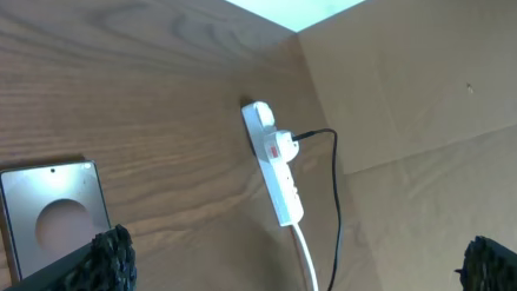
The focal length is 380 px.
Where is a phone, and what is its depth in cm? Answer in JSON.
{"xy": [54, 215], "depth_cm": 29.8}
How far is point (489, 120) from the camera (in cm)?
89.1
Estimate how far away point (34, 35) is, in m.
0.335
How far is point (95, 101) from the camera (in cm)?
37.2
